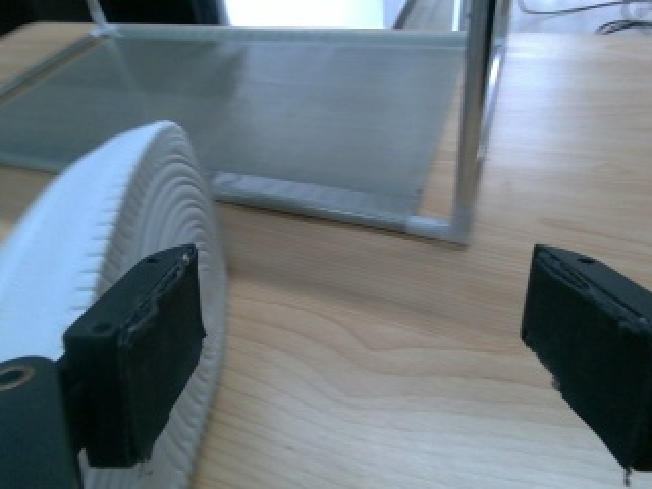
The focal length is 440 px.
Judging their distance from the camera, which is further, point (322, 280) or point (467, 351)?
point (322, 280)

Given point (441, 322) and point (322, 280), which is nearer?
point (441, 322)

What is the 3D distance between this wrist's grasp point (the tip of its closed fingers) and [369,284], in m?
0.13

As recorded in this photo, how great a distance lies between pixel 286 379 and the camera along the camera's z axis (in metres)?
0.20

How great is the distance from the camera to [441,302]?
0.23 metres

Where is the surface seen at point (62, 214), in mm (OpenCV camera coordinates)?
(-82, -9, 136)

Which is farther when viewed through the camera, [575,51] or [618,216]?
[575,51]

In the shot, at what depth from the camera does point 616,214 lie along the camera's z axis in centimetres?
25.3

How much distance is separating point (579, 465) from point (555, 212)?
0.468 feet

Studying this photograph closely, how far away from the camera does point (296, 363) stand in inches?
8.25

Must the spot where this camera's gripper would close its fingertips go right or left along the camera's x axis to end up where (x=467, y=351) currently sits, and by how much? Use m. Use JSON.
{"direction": "right", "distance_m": 0.057}

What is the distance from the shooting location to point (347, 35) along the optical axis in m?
0.46

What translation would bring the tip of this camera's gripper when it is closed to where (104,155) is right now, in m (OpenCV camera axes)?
(-0.090, -0.039, 0.050)

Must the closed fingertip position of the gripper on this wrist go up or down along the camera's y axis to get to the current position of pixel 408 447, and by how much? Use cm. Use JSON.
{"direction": "down", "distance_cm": 7.6}

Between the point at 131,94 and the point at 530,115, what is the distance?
1.159 feet

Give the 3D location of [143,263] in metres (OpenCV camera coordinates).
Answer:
(-0.037, 0.004, 0.090)

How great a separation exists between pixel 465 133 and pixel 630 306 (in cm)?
14.4

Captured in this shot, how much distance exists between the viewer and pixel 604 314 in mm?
72

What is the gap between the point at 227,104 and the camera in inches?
15.12

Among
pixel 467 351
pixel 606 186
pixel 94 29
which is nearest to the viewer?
pixel 467 351

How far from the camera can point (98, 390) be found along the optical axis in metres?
0.06

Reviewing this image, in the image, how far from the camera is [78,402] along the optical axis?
0.208 feet

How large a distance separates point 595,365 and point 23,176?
40.1cm

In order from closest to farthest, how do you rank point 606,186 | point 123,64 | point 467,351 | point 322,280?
point 467,351 < point 322,280 < point 606,186 < point 123,64

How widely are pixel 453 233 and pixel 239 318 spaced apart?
0.410 ft

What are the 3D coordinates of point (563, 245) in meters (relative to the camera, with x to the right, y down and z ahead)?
(0.129, 0.001, 0.241)

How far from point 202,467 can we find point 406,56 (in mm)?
374
